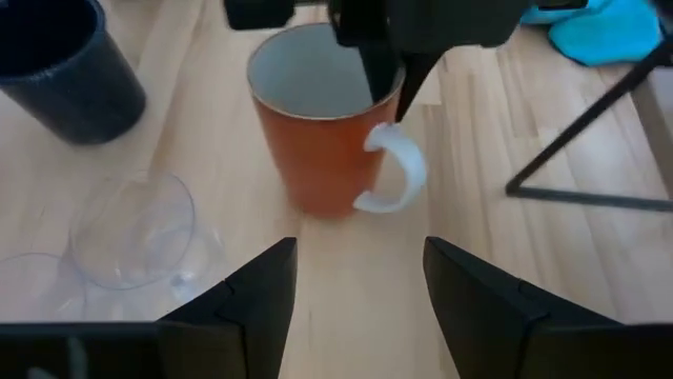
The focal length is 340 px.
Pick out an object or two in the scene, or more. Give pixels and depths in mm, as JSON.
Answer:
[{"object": "orange mug", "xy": [326, 142], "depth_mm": 188}]

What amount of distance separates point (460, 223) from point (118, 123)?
317mm

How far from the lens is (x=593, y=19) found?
374 millimetres

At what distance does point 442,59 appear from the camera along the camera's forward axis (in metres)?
0.38

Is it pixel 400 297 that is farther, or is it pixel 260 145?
pixel 260 145

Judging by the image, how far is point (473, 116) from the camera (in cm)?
34.9

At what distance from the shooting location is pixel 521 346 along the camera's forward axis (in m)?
0.06

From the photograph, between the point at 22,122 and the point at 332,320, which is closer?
the point at 332,320

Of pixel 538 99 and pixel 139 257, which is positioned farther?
pixel 538 99

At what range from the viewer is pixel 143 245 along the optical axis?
0.901 feet

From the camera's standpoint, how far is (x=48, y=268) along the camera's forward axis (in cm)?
26.3

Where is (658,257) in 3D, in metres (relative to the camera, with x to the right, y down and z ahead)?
(0.285, 0.057, 0.296)

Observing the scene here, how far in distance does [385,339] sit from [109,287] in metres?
0.21

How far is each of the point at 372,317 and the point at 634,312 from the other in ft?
0.70

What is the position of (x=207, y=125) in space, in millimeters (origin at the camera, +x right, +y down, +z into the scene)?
(-120, -64, 327)

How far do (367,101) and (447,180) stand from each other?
14.0cm

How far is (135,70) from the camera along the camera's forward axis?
35.3 cm

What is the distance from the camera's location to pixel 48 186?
292 mm
